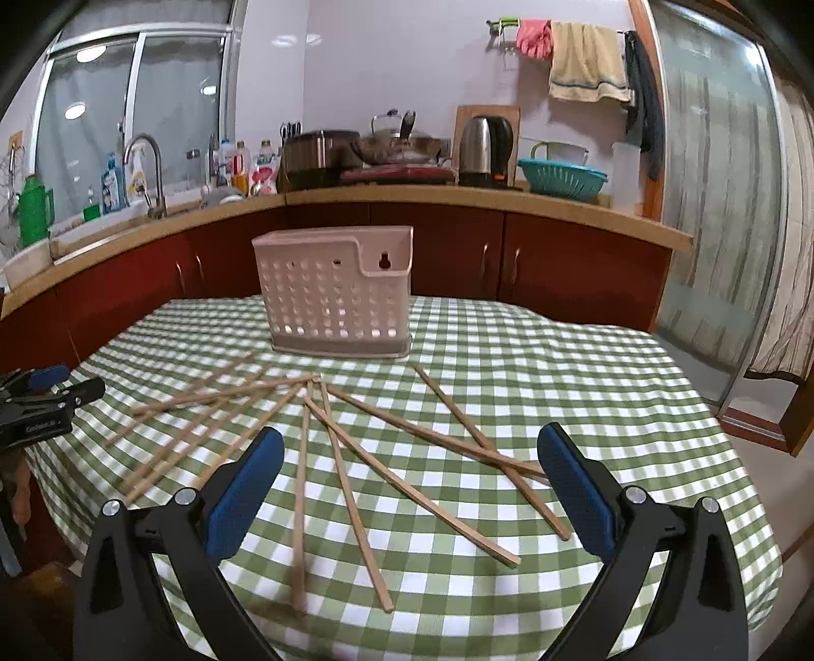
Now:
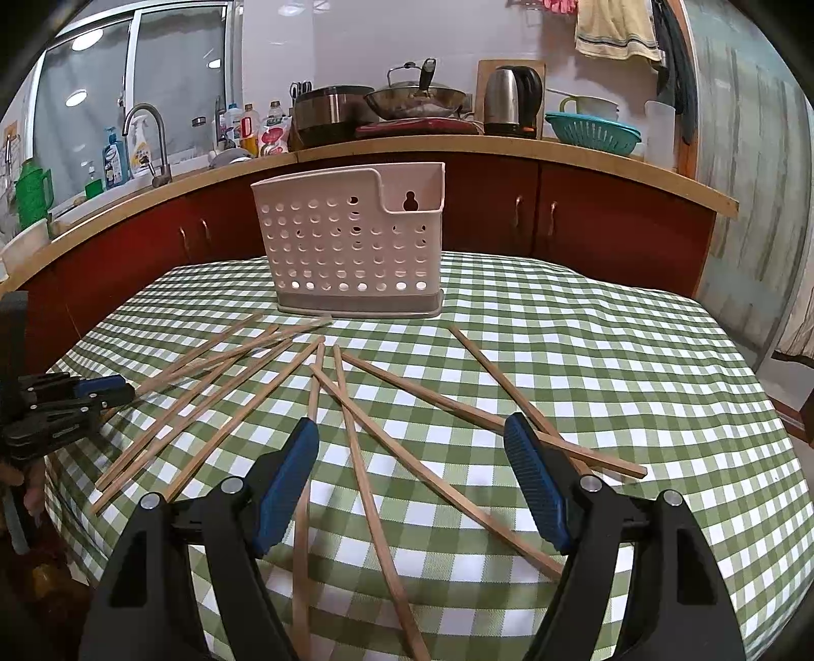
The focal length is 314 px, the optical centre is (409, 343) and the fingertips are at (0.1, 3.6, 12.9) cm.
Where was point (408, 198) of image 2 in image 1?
[383, 258]
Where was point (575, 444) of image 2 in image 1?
[510, 457]
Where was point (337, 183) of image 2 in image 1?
[323, 248]
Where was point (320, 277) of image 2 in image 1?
[309, 324]
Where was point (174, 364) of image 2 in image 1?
[183, 392]
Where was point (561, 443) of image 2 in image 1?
[498, 456]
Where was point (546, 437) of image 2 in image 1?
[485, 452]
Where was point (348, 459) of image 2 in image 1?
[334, 467]
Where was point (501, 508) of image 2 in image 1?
[446, 502]
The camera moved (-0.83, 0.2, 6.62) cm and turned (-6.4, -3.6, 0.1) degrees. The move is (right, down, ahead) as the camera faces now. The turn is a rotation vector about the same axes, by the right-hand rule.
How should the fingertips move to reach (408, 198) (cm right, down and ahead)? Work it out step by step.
In image 1: (383, 258)
Lens distortion: too large to triangulate
Estimated depth ≈ 29.2 cm
Right of the camera ≈ 0.0 cm
Down from the camera ≈ -14.7 cm
Offset = (right, down, depth) − fingertips = (0.0, -14.7, 29.2) − (0.1, 3.6, 12.9) = (-0.1, -18.3, 16.3) cm
Between the fingers? no
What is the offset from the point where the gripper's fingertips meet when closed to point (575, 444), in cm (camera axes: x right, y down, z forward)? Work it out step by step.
In image 1: (510, 457)
Lens distortion: too large to triangulate
Estimated depth ≈ 16.5 cm
Right of the camera ≈ 10.2 cm
Down from the camera ≈ 6.2 cm
Offset = (right, down, depth) − fingertips = (10.2, 6.2, 16.5) − (0.1, 3.6, 12.9) = (10.1, 2.6, 3.6) cm
Between the fingers? no
